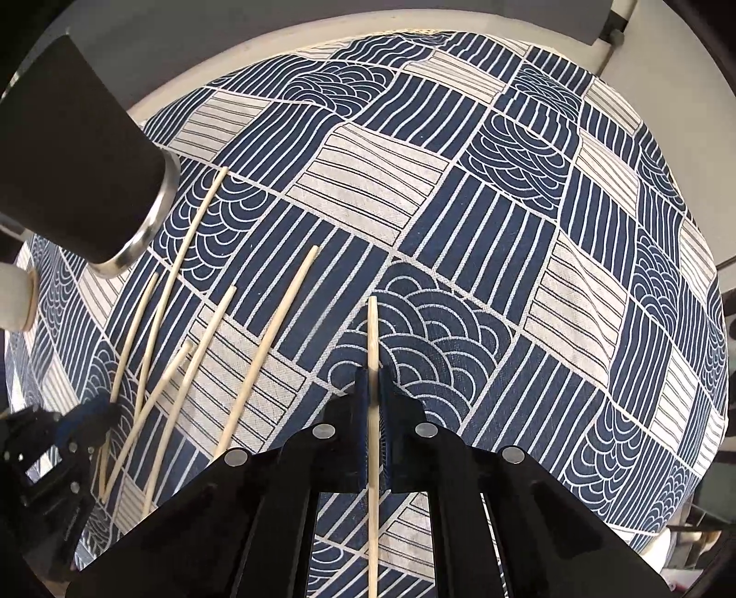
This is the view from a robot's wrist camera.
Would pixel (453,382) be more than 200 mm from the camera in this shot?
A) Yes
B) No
B) No
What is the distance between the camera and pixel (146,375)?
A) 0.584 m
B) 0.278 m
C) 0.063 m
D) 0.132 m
D) 0.132 m
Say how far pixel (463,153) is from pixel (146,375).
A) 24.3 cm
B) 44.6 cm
A) 24.3 cm
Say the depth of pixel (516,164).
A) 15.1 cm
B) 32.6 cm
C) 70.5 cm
A) 15.1 cm
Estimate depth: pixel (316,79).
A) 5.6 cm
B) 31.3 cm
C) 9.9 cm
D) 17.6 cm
D) 17.6 cm
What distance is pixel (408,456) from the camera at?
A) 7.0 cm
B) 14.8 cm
A) 7.0 cm
